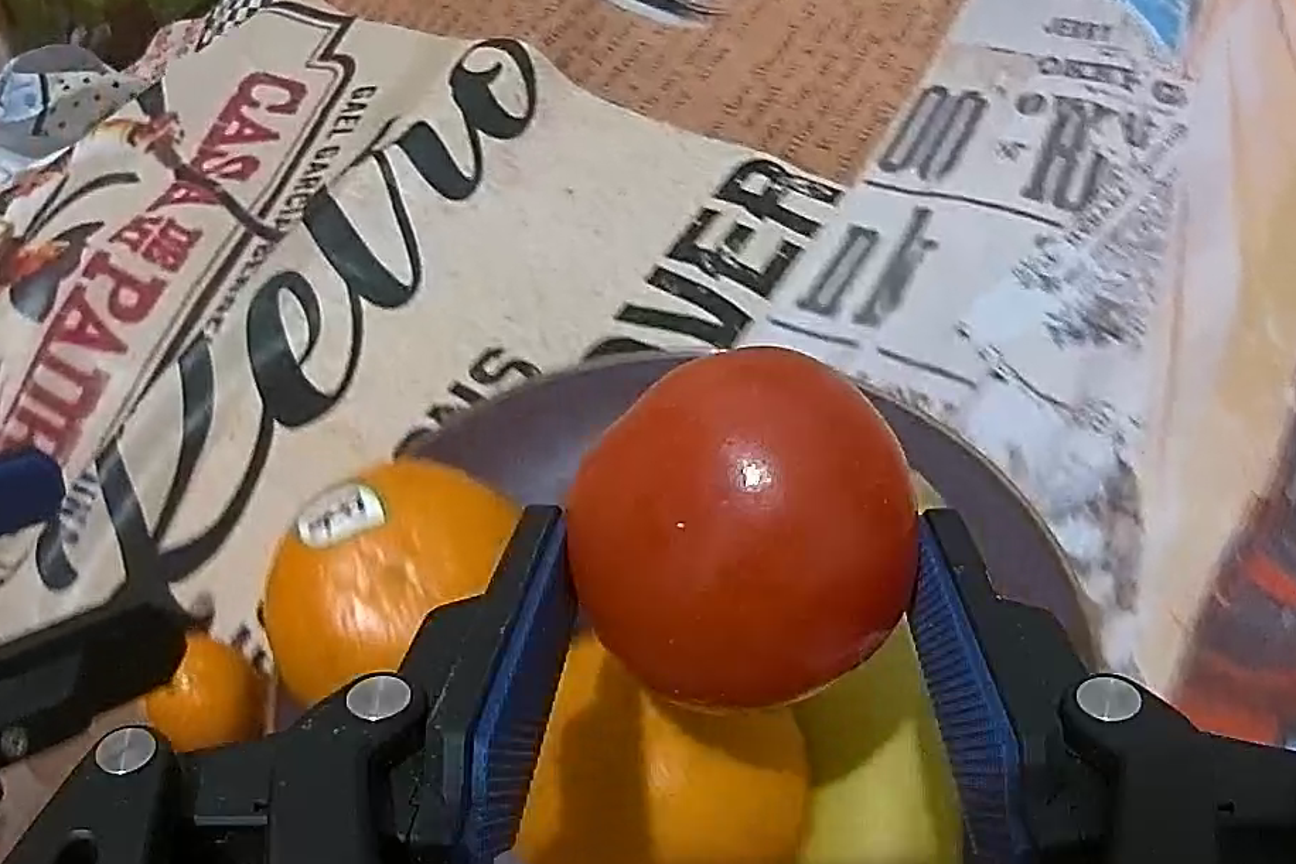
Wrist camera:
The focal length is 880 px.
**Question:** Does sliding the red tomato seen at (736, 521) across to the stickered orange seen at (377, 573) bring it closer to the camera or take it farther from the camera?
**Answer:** farther

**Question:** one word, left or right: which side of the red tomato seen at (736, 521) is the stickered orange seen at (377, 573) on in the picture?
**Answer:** left

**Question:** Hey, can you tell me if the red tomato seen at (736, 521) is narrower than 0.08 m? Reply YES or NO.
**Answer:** YES

